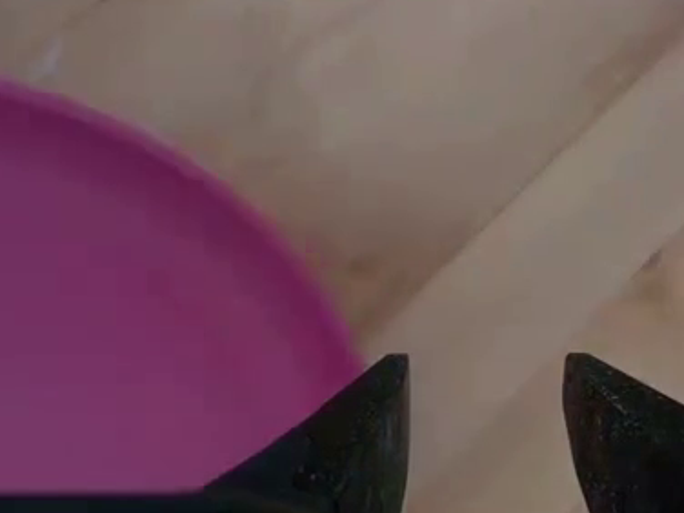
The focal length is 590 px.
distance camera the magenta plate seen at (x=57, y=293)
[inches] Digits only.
6.1
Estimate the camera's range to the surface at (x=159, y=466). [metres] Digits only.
0.162
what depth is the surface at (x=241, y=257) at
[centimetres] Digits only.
15.5
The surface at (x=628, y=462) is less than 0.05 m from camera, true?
Nope
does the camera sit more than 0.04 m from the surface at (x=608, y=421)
Yep
